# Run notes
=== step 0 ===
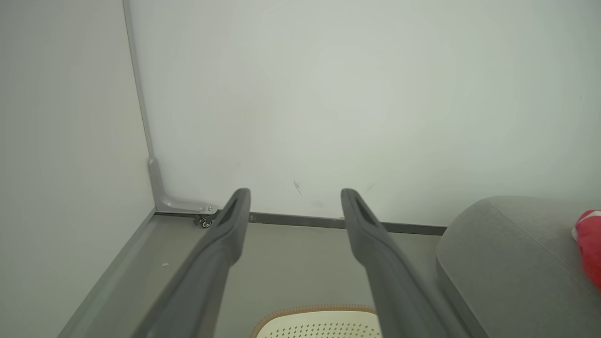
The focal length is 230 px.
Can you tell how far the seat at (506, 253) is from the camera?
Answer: Around 49.0cm.
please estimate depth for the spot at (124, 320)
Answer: Around 54.3cm.
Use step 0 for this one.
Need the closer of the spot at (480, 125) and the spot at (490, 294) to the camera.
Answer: The spot at (490, 294).
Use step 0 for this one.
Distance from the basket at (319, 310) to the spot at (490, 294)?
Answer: Around 39.3cm.
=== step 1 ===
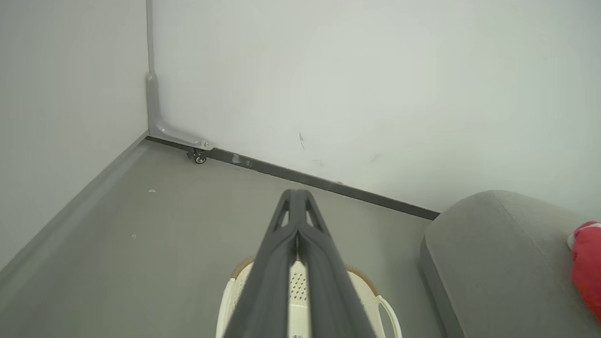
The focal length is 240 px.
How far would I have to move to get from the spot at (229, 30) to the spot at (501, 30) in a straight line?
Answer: Around 71.6cm.
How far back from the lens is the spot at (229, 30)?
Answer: Around 65.7cm.
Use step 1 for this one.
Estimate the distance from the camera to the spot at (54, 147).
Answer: Around 45.1cm.
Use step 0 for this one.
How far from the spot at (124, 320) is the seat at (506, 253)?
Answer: Around 91.4cm.
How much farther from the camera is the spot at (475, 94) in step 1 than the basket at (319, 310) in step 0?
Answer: 21.6cm.
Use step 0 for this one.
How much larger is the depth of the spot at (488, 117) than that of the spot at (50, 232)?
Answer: Around 31.0cm.
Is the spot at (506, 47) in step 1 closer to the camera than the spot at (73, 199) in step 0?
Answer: No.
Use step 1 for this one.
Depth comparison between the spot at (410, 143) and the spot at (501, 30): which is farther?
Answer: The spot at (410, 143).
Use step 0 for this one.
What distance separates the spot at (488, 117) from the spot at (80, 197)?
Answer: Around 115.6cm.
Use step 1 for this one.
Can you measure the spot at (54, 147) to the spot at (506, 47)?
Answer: Around 108.8cm.
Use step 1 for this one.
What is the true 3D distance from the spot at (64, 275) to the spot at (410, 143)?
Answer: Around 98.7cm.
